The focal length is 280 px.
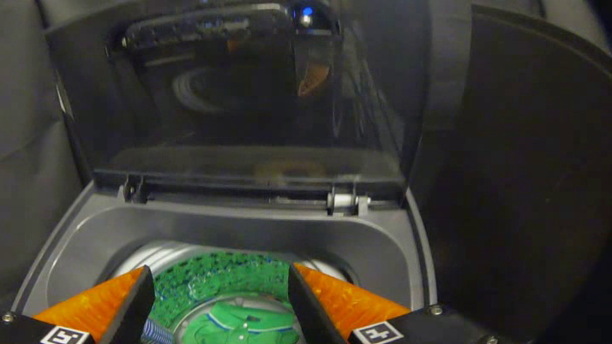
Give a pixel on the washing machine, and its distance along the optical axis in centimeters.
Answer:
(80, 246), 22.4 centimeters

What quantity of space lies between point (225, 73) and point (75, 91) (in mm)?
166

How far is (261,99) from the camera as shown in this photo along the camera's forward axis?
22.7 cm

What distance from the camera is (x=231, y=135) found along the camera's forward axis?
0.249 meters

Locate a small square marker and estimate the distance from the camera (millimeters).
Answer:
(66, 339), 48 millimeters

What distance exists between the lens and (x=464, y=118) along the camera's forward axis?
79.4 centimetres

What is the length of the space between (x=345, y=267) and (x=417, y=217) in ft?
0.322

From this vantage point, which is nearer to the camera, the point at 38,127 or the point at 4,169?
the point at 4,169

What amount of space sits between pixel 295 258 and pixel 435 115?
0.707 metres

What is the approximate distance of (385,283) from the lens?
0.775 ft

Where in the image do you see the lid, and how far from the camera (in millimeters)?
(234, 84), 216 millimeters

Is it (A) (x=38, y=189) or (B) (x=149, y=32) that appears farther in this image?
(A) (x=38, y=189)

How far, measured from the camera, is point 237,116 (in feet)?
0.775

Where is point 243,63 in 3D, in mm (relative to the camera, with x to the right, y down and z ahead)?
(-46, -99, 204)

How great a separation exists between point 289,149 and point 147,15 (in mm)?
184

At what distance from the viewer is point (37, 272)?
0.160 metres

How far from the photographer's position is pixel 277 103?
9.06 inches

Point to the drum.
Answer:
(182, 276)

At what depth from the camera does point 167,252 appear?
0.982 ft

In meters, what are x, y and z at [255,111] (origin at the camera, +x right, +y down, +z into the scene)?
(-0.042, -0.060, 0.234)

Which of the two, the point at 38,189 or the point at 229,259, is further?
the point at 38,189
